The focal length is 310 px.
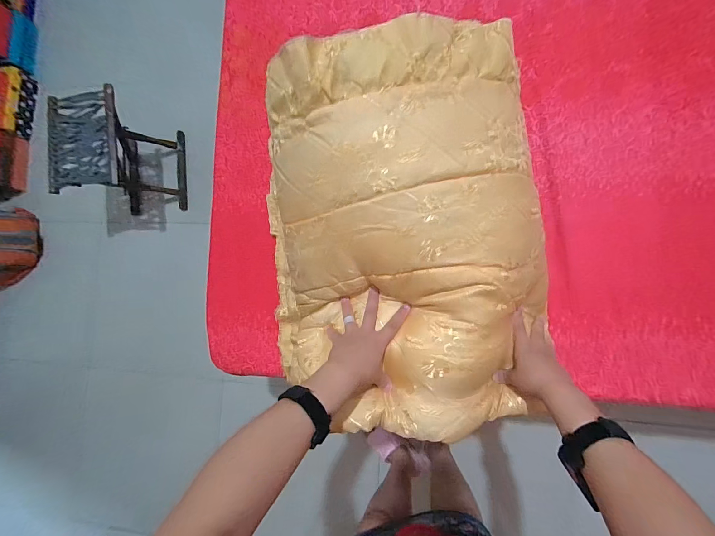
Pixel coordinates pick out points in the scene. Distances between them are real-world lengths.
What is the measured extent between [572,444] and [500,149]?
381 millimetres

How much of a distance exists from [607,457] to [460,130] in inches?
16.26

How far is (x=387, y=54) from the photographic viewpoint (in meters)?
0.405

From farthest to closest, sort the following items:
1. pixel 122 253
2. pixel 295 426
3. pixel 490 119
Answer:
pixel 122 253, pixel 490 119, pixel 295 426

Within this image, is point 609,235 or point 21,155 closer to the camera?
point 609,235

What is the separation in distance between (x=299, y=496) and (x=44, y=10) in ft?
8.613

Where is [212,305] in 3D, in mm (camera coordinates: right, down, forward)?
(-313, 82, 668)

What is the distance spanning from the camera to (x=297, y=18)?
707 millimetres

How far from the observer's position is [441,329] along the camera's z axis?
17.68 inches

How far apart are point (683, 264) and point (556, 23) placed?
0.529 m

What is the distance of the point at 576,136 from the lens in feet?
1.976

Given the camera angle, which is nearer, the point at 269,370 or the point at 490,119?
the point at 490,119

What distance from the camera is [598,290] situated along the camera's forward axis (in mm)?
578

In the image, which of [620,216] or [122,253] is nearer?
[620,216]

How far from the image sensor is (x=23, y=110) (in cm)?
146.8

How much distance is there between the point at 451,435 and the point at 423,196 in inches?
13.27

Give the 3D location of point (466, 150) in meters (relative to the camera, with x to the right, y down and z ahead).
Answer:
(0.145, -0.156, 0.411)

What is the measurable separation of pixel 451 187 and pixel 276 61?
294 millimetres

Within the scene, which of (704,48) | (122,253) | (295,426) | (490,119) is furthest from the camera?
(122,253)

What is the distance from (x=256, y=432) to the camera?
310 millimetres

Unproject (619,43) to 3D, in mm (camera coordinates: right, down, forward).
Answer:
(513, -441, 607)

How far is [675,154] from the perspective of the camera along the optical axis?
583 mm

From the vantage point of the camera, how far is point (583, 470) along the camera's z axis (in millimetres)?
343
